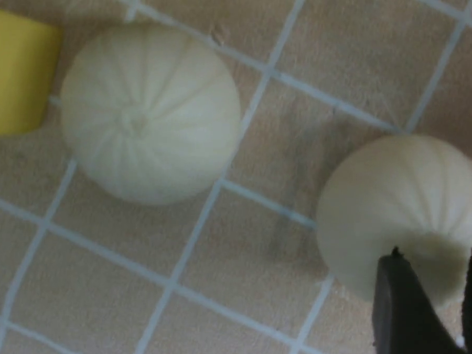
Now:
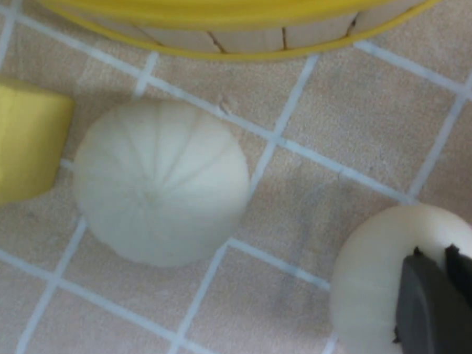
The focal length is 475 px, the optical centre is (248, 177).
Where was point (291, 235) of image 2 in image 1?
[285, 173]
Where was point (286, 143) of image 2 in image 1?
[280, 76]
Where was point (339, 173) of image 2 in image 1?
[334, 108]
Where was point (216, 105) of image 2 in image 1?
[208, 35]
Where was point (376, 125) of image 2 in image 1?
[373, 56]
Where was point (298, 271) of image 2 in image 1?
[292, 214]
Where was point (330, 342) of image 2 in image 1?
[325, 285]
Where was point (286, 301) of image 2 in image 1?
[280, 241]
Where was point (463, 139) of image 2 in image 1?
[462, 69]
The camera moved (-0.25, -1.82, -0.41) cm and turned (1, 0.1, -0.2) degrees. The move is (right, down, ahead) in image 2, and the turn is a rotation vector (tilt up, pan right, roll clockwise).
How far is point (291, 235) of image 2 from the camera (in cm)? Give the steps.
Match in image 1: (285, 173)
Lens distortion: small
Corrected for the turn = (285, 173) rotated by (-1, -0.1, 0.2) degrees = (284, 181)
Parallax in y = 181 - 235 = -54 px
Pixels from centre = 181 - 177 = 4 px
Depth = (focal length × move down - pixels from centre × move ahead) / parallax = (475 × (-1.82) - 4 × (-0.41)) / (-54) = (-864.5 - (-1.64)) / (-54) = -862.86 / (-54) = 16.0 cm
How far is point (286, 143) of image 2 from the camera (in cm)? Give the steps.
Match in image 1: (280, 76)
Lens distortion: small
Corrected for the turn = (280, 76) rotated by (-1, -0.1, 0.2) degrees = (279, 85)
Parallax in y = 85 - 143 = -58 px
Pixels from centre = 85 - 177 = -92 px
Depth = (focal length × move down - pixels from centre × move ahead) / parallax = (475 × (-1.82) - (-92) × (-0.41)) / (-58) = (-864.5 - 37.72) / (-58) = -902.22 / (-58) = 15.6 cm
